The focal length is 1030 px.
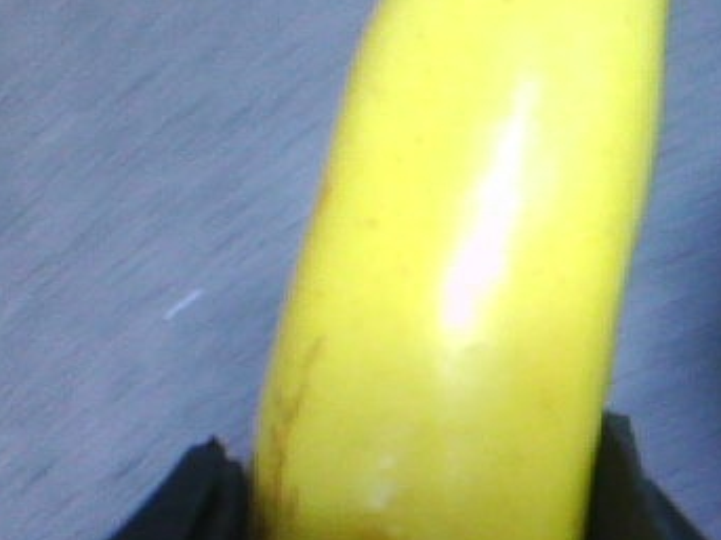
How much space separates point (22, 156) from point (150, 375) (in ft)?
0.26

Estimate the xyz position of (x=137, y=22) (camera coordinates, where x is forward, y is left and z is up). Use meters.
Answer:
(0.339, 0.071, 0.079)

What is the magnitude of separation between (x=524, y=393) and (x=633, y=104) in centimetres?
3.4

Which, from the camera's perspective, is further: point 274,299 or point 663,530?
point 274,299

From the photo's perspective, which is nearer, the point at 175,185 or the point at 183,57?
the point at 175,185

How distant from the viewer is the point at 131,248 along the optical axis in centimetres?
29.7

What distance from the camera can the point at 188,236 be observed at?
0.30 meters

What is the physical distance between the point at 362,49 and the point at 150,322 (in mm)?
182

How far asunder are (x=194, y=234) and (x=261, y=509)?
0.20 metres

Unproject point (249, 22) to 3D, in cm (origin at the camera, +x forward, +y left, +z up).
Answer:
(34.5, 3.6, 8.1)

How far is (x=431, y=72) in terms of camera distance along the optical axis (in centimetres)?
10.7

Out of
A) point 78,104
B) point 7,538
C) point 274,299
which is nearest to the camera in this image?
point 7,538

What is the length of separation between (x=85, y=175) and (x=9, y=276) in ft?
0.12

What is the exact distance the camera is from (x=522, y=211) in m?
0.10

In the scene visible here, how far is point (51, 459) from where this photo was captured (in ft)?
0.86

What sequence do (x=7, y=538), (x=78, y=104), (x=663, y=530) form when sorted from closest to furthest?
1. (x=663, y=530)
2. (x=7, y=538)
3. (x=78, y=104)

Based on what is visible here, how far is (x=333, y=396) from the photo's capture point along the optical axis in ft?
0.33

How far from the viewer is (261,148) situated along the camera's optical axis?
1.047 ft

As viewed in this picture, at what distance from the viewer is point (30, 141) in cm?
31.2

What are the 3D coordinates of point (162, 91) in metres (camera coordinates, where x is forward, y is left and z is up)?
(0.327, 0.061, 0.055)

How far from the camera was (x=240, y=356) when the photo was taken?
0.28m

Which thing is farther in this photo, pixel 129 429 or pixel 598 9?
pixel 129 429
